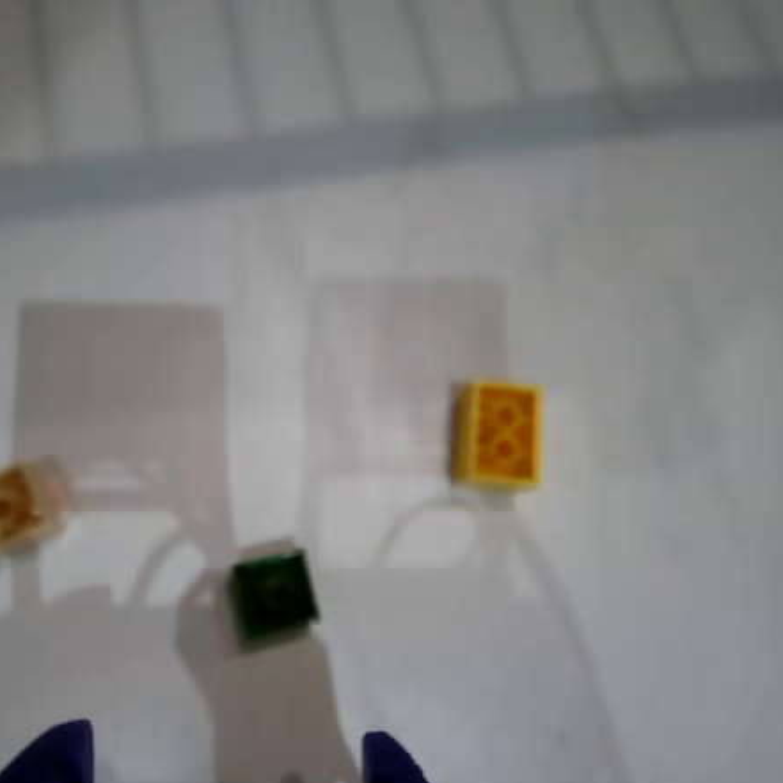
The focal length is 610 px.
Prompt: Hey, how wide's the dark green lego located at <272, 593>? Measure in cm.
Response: about 1.8 centimeters

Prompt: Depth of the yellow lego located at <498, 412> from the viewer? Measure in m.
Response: about 0.161 meters

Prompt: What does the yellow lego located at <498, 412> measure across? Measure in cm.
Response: about 2.1 centimeters

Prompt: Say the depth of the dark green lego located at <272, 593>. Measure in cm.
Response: about 14.6 centimeters

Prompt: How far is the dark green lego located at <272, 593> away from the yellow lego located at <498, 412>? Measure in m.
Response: about 0.074 meters

